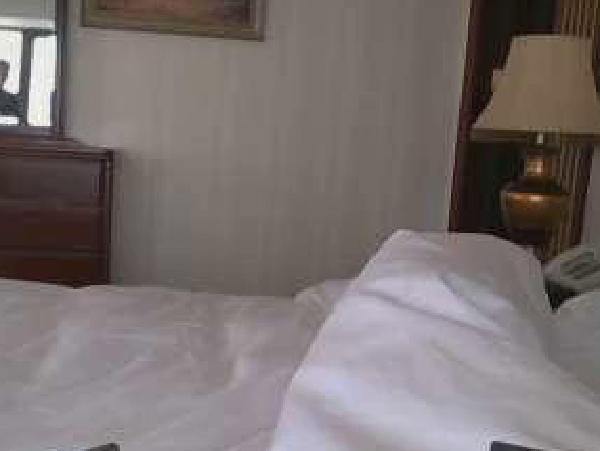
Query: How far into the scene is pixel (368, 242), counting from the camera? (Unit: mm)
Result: Estimated at 3878mm.
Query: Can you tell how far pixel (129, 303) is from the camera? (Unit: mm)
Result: I'd say 1522mm.
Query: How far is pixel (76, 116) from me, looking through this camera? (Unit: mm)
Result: 3572mm from the camera.
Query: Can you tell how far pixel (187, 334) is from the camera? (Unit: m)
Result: The depth is 1.362m.
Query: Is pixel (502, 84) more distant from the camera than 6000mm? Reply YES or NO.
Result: NO
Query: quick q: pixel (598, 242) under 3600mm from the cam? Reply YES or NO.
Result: YES
